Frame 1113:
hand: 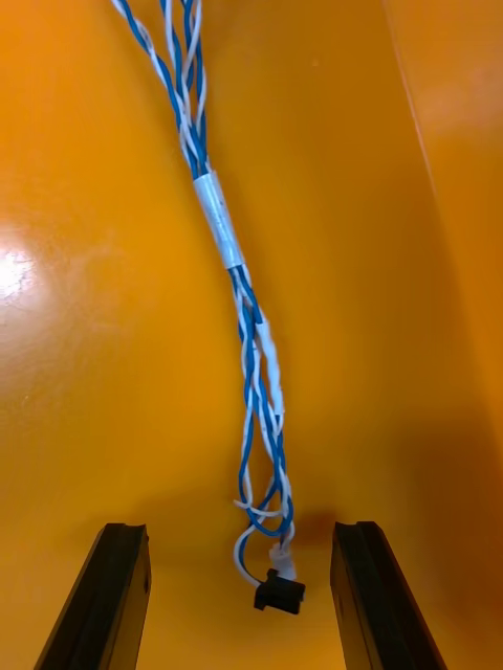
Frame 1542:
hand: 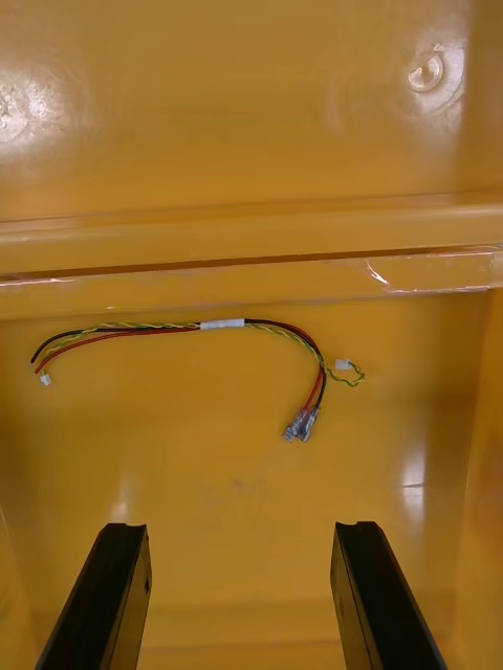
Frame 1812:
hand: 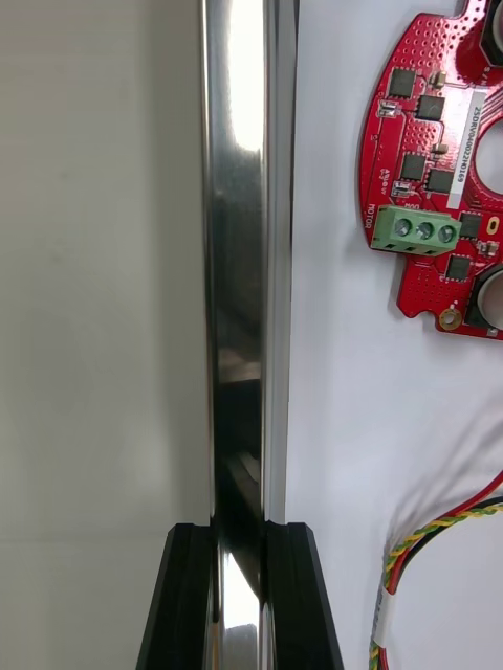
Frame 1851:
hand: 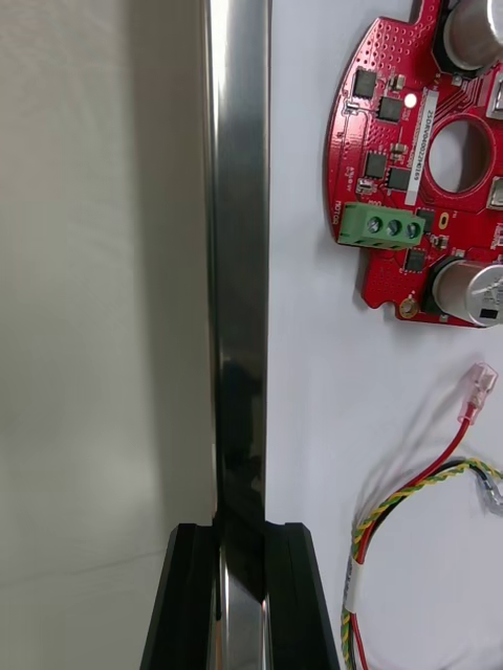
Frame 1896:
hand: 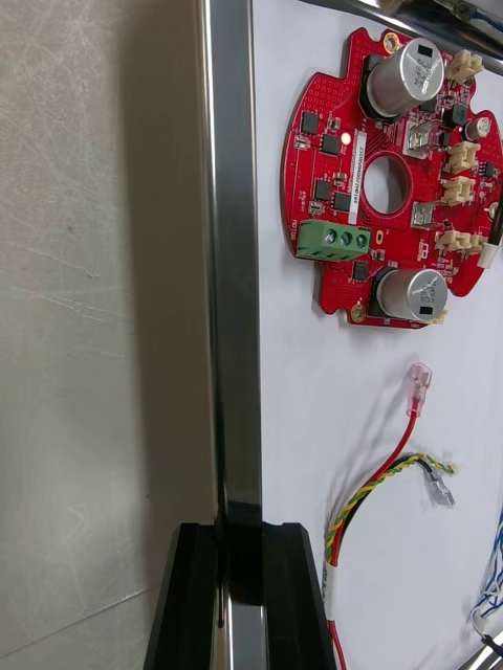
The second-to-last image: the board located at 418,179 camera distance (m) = 0.13
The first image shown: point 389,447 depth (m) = 0.11
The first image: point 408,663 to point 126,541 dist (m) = 0.06
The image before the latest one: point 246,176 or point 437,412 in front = point 246,176
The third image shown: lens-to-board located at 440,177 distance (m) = 0.13
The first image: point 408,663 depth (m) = 0.07
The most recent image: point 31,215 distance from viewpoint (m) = 0.10
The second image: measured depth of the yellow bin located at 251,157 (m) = 0.20
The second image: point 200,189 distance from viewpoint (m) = 0.21
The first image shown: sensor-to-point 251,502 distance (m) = 0.11
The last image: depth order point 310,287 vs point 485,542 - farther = point 485,542
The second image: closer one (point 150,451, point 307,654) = point 150,451
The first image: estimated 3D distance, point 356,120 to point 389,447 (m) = 0.08
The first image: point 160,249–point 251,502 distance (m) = 0.07
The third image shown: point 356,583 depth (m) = 0.17
